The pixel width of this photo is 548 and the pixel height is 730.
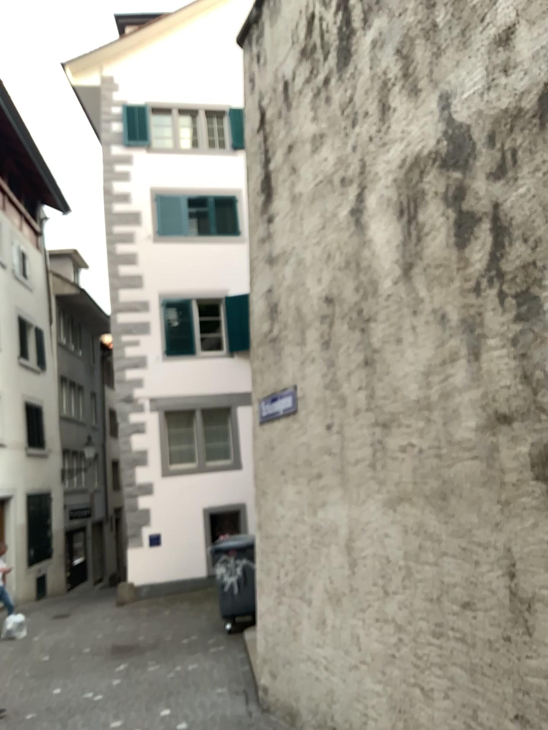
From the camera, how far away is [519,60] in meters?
2.85

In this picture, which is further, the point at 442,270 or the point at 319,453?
the point at 319,453

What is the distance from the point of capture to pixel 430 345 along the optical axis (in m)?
3.43

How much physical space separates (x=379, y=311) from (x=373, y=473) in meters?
1.05

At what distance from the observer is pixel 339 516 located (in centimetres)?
438

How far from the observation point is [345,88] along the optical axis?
15.1 feet

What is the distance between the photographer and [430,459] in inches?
135

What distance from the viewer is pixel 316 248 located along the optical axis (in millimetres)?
4949

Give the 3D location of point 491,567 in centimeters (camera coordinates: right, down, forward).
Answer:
(103, 98, 295)

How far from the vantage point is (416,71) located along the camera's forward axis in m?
3.64

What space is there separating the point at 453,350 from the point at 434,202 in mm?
853

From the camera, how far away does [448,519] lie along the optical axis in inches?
128

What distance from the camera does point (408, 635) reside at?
11.6 ft

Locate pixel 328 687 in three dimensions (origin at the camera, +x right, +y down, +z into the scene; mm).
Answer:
(380, 2324, 4402)

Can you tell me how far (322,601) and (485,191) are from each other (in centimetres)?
311

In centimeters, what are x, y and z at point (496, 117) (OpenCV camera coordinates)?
(107, -119, 298)

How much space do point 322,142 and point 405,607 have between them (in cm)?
350

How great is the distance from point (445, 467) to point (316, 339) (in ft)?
6.06

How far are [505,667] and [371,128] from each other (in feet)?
10.8
